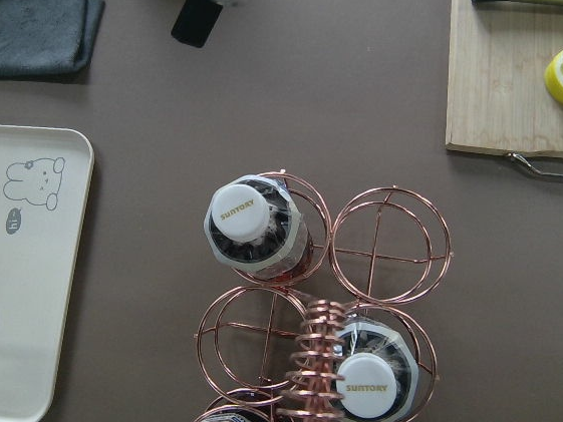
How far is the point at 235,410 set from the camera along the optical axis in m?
0.353

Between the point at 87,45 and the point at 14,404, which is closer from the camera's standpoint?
the point at 14,404

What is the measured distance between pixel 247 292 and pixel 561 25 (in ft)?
1.441

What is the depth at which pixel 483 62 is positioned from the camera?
1.649 feet

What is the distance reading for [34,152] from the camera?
19.82 inches

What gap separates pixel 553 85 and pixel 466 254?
19.4cm

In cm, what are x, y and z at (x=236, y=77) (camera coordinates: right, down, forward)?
(-5.0, -14.9, 52.1)

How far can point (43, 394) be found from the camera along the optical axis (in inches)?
17.47

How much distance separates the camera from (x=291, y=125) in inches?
19.92

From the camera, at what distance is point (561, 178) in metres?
0.484

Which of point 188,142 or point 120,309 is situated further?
point 188,142

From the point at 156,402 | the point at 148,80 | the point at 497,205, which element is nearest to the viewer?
the point at 156,402

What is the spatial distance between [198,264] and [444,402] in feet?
0.885

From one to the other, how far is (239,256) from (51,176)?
0.309m

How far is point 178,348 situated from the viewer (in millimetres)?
454

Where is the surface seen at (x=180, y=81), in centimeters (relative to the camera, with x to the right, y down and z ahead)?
(-11.3, -14.5, 52.2)

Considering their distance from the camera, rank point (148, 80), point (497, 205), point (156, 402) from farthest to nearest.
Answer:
point (148, 80) > point (497, 205) > point (156, 402)

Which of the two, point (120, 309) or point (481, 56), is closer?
point (120, 309)

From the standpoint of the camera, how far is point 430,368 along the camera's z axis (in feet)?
1.461

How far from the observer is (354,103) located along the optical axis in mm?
510

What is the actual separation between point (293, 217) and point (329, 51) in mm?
298

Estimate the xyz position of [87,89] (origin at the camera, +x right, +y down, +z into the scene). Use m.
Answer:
(-0.218, -0.137, 0.522)

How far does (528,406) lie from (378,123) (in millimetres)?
310
